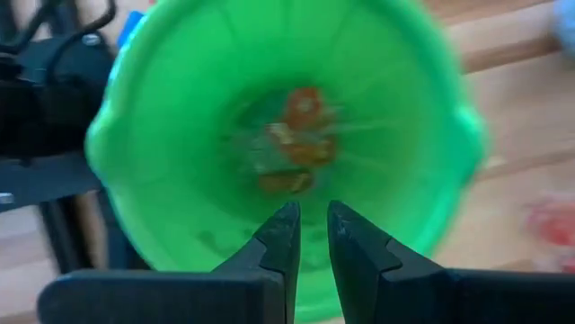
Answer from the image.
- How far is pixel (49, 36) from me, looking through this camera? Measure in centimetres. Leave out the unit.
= 23.8
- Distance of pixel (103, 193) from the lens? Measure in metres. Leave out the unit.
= 0.247
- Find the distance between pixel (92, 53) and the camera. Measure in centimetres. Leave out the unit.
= 23.4
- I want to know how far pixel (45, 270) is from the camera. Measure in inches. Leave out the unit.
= 10.6
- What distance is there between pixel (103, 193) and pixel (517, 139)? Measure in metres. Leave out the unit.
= 0.376
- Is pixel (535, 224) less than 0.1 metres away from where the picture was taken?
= no
